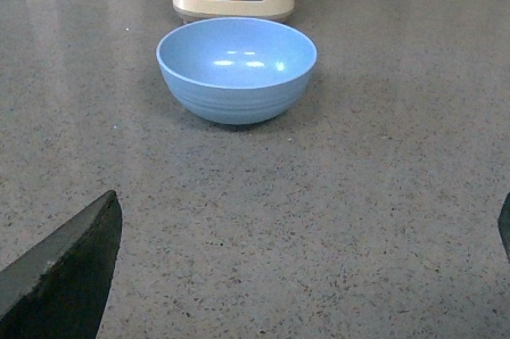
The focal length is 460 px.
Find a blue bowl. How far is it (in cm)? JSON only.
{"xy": [235, 71], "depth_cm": 44.0}
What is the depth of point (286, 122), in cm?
39.5
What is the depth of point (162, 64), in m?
0.357
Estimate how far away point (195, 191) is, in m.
0.315
